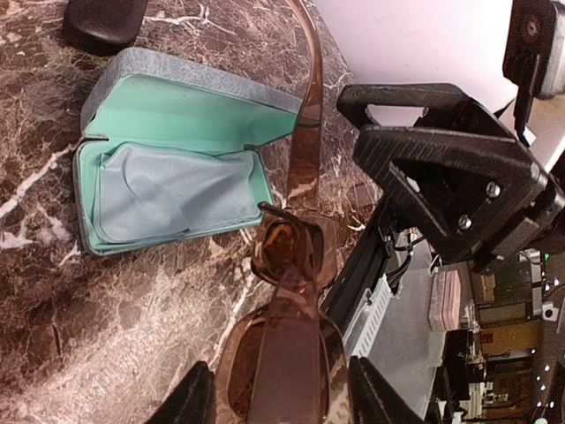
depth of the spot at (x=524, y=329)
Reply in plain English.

Around 392.7 cm.

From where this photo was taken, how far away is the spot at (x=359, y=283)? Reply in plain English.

The camera is 39.2 cm from the spot at (x=359, y=283).

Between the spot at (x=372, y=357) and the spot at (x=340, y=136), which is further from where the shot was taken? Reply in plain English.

That would be the spot at (x=340, y=136).

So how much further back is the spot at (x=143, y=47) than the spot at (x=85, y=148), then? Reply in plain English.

6.0 cm more distance.

